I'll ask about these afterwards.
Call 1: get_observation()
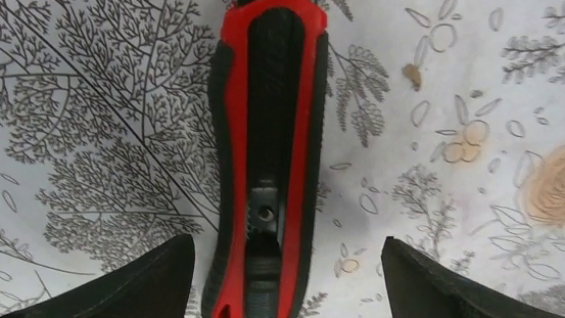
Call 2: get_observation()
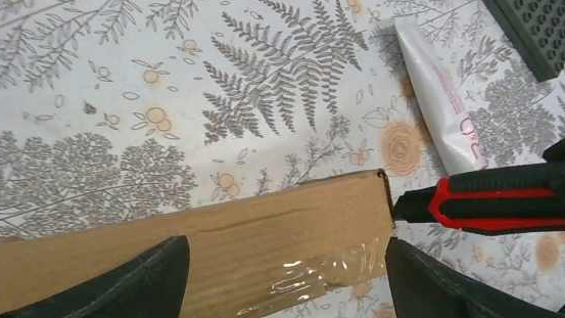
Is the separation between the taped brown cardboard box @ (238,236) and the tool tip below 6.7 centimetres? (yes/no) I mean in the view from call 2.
Yes.

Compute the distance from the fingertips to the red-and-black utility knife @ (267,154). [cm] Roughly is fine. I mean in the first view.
4 centimetres.

